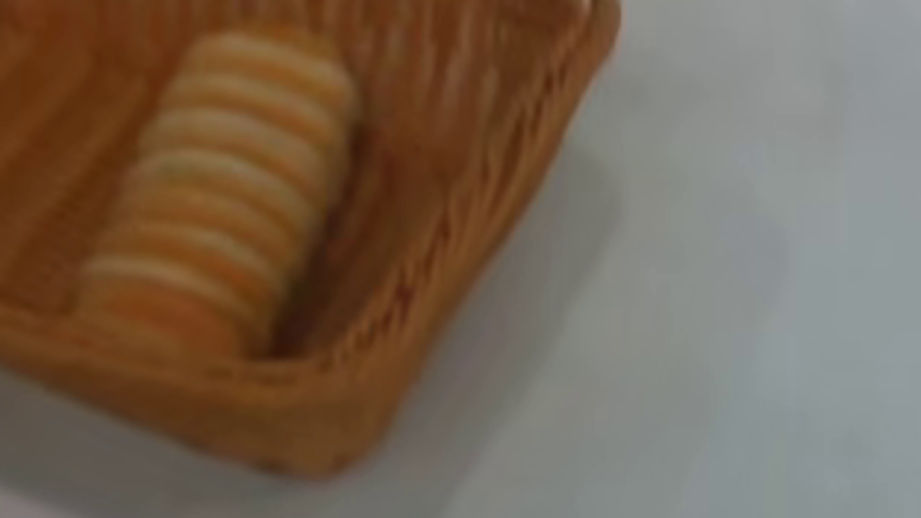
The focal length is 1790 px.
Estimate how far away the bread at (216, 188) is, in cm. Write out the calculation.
Real size ≈ 6.1 cm
Edge pixels: (138, 153), (320, 236)
Size in pixels = √((320 − 138)² + (236 − 153)²) = 200 px
Distance = focal length × real size / size in pixels = 1790 × 6.1 / 200 = 54.6 cm
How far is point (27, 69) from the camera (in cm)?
63.6
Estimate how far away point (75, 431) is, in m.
0.565
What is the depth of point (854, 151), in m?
0.646
